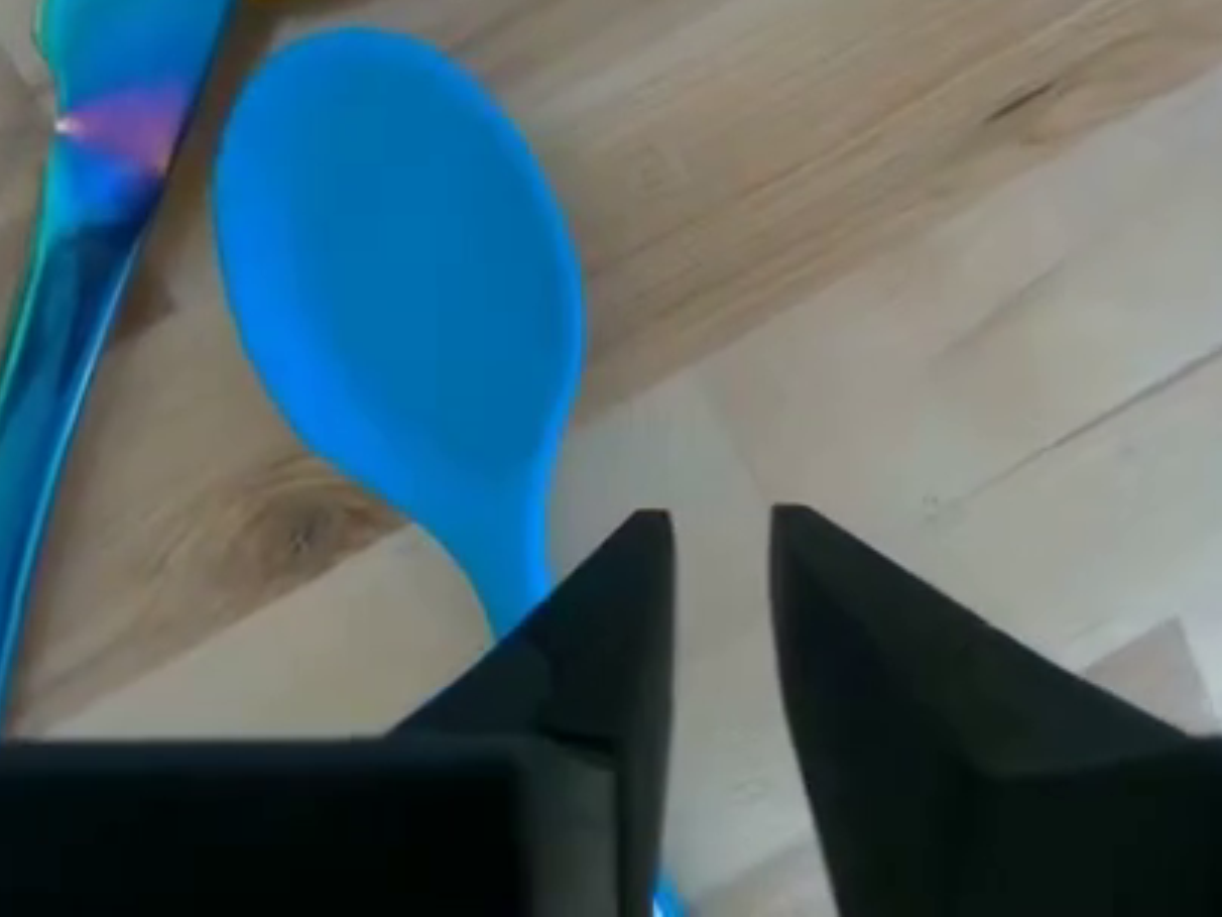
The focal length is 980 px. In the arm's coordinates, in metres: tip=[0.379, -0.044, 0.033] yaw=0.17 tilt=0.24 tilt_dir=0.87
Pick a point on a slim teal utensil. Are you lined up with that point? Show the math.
Slim teal utensil: pixel (89, 255)
Going straight down, the gripper lands at: (655, 458)
Gap right in the image ≈ -0.074 m
Gap up in the image ≈ 0.032 m
Image right, in the arm's axes = (cos(yaw), sin(yaw)) = (cos(0.17), sin(0.17)) = (0.986, 0.169)
Image up, in the arm's axes = (-sin(yaw), cos(yaw)) = (-0.169, 0.986)
Move = gap right · image right + gap up · image up = -0.074 · (0.986, 0.169) + 0.032 · (-0.169, 0.986) = (-0.078, 0.019) m
Target = tip + move = (0.379, -0.044) + (-0.078, 0.019) = (0.301, -0.025) m
Length of the move = √((-0.078)² + 0.019²) = 0.080 m
Lined up (within 0.02 m)? 0.080 ≥ 0.02, so no
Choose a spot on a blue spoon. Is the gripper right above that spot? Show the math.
Blue spoon: pixel (403, 282)
Going straight down, the gripper lands at: (655, 458)
Gap right in the image ≈ -0.035 m
Gap up in the image ≈ 0.028 m
Image right, in the arm's axes = (cos(yaw), sin(yaw)) = (cos(0.17), sin(0.17)) = (0.986, 0.169)
Image up, in the arm's axes = (-sin(yaw), cos(yaw)) = (-0.169, 0.986)
Move = gap right · image right + gap up · image up = -0.035 · (0.986, 0.169) + 0.028 · (-0.169, 0.986) = (-0.039, 0.022) m
Target = tip + move = (0.379, -0.044) + (-0.039, 0.022) = (0.340, -0.022) m
Length of the move = √((-0.039)² + 0.022²) = 0.045 m
Lined up (within 0.02 m)? 0.045 ≥ 0.02, so no
